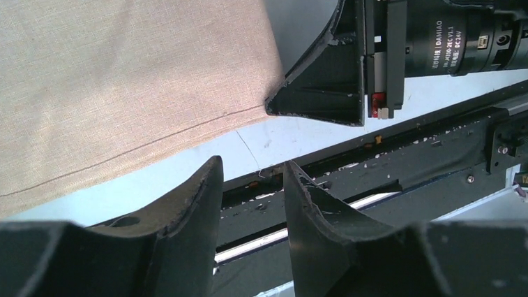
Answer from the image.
Q1. By how much, and which way, is the cloth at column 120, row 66 off to the side of the gripper?
A: 0.101 metres left
B: 0.101 metres right
A1. A

Q2. distance camera the cloth
A: 0.820 metres
B: 0.229 metres
C: 0.433 metres
A2. B

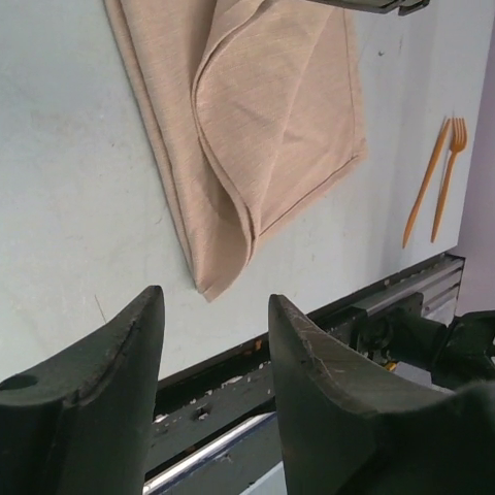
Q3. By how much, and which way, is the cloth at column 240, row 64 off to the side of the gripper?
A3. 0.015 metres right.

Q4. distance camera the cloth
A: 0.278 metres
B: 0.450 metres
C: 0.730 metres
D: 0.171 metres
A4. A

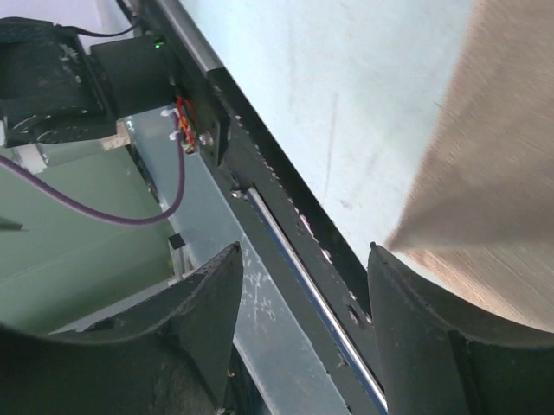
Q5. By how much, and which way, is the cloth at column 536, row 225 off to the side of the gripper?
A: 0.073 metres left
B: 0.073 metres right
A5. B

Q6. distance camera the cloth
A: 0.011 metres
B: 0.117 metres
C: 0.054 metres
D: 0.025 metres
A6. B

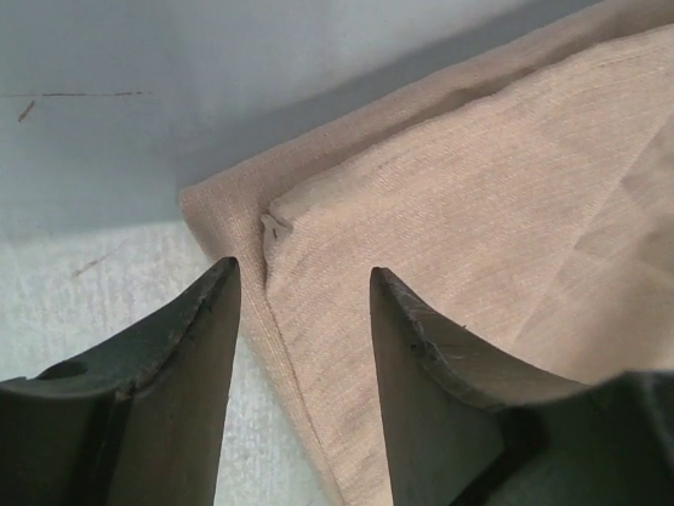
Q7. By how much, and which way, is the beige-tan napkin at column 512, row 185 off to the side of the gripper?
A: 0.081 metres left
B: 0.081 metres right
A7. B

Q8. distance camera the beige-tan napkin
A: 0.315 metres
B: 0.487 metres
C: 0.203 metres
D: 0.755 metres
A8. C

